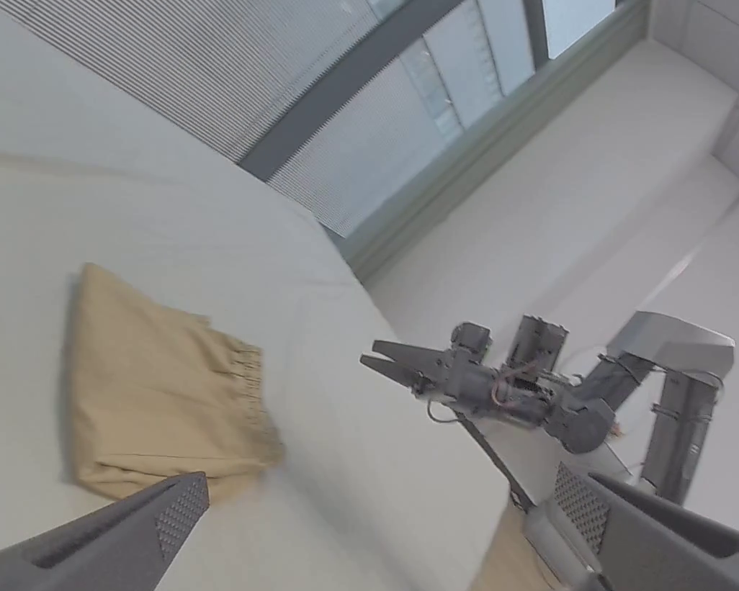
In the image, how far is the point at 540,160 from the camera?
7.000ft

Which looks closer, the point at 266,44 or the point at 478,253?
the point at 266,44

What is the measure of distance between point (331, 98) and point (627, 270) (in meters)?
2.38

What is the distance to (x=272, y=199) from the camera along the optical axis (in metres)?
1.37

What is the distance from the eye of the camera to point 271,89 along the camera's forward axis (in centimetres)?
133.3

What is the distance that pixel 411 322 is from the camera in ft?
7.54

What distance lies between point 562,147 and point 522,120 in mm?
357

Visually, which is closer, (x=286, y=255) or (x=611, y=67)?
(x=286, y=255)

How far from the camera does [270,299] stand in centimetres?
77.1

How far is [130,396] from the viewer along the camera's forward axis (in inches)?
11.70

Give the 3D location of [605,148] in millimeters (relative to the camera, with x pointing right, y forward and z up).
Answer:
(1460, 1983, 907)

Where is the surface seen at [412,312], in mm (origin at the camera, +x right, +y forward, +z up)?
(265, 2303, -106)

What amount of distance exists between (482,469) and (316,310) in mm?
711

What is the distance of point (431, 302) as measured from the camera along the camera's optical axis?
89.32 inches

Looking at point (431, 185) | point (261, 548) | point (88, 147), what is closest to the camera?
point (261, 548)

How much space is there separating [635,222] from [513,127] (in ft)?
3.57

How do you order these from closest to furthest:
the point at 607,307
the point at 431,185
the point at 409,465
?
the point at 409,465 → the point at 431,185 → the point at 607,307

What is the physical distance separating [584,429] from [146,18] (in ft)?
4.73

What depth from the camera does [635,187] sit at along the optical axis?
1.89 m

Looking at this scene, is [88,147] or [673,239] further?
[673,239]

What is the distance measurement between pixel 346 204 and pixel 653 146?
192.5cm

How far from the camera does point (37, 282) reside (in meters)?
0.32

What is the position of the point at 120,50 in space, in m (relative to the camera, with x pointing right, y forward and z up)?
(-0.774, 0.894, 0.755)
